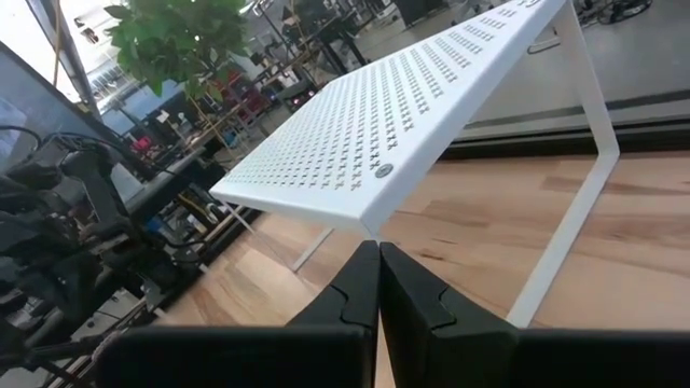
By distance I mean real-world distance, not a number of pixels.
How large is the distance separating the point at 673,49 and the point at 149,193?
251.4cm

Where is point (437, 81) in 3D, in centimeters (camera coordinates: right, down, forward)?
(6.0, -7.6, 23.0)

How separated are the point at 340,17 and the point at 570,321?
199.43 inches

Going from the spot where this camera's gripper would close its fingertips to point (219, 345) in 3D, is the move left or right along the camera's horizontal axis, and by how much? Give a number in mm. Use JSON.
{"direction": "left", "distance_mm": 23}

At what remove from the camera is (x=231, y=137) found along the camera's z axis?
15.345ft

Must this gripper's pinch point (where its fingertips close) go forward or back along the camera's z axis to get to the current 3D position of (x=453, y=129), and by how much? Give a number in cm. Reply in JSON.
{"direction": "forward", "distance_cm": 7.3}

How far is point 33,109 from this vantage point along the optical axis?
0.88 meters

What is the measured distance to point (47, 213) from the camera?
470mm

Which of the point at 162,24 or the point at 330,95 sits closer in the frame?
the point at 330,95

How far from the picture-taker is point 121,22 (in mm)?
524

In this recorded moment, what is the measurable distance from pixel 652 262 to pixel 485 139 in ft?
0.76

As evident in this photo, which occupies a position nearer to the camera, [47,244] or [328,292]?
[328,292]

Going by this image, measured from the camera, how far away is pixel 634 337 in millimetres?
35

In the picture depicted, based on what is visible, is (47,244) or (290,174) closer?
(290,174)

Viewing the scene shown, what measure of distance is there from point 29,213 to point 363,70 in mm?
462

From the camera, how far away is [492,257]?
0.30 m

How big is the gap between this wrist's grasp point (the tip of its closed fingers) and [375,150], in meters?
0.10

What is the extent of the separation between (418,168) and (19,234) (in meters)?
0.48

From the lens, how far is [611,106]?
5.687 feet

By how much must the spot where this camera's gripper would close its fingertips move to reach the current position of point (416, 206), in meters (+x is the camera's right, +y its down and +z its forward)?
(0.075, -0.007, 0.318)

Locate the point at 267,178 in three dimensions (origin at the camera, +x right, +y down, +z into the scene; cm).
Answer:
(-6.7, -1.6, 30.0)

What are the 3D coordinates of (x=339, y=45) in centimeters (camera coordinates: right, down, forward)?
(-9.6, -203.9, 472.5)

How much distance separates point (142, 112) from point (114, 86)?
0.38 m

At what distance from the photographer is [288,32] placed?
454.5 cm

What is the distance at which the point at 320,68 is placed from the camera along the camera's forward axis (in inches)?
186.83

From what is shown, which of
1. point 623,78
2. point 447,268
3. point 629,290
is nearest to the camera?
point 629,290

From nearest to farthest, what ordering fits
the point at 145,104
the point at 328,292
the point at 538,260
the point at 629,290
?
1. the point at 328,292
2. the point at 629,290
3. the point at 538,260
4. the point at 145,104
